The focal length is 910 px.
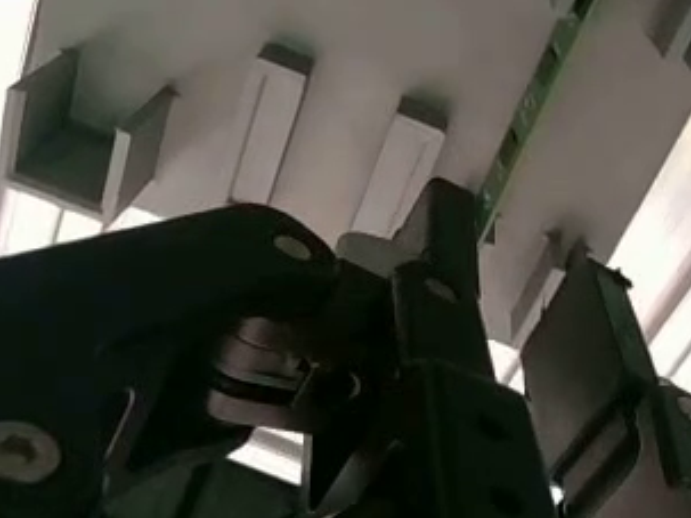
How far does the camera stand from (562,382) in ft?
0.46

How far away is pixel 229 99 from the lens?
30.9 centimetres

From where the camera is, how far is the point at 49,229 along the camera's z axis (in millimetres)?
356

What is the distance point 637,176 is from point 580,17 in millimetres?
63

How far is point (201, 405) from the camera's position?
0.358 feet

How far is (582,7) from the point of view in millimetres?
262

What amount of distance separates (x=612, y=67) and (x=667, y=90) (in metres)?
0.02

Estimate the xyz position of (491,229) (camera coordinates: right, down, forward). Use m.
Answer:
(0.051, -0.010, 0.314)

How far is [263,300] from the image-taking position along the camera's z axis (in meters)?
0.11

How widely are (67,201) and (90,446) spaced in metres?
0.23

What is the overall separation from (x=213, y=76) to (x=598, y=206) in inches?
5.36

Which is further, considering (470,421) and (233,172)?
(233,172)

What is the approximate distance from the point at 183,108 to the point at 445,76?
8.9 cm

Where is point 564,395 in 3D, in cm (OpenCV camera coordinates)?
(3.4, 2.1, 13.6)

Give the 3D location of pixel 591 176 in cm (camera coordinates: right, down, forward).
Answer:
(8.4, -2.8, 30.2)

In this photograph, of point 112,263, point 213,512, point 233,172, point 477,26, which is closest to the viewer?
point 112,263

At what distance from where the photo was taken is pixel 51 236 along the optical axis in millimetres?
359

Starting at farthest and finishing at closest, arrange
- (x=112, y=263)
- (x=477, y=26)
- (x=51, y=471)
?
(x=477, y=26) → (x=112, y=263) → (x=51, y=471)

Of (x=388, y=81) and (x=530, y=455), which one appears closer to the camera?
(x=530, y=455)

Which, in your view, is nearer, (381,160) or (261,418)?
(261,418)

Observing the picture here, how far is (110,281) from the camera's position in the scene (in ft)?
0.32

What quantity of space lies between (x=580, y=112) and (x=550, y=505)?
8.98 inches

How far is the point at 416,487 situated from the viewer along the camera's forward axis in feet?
0.28
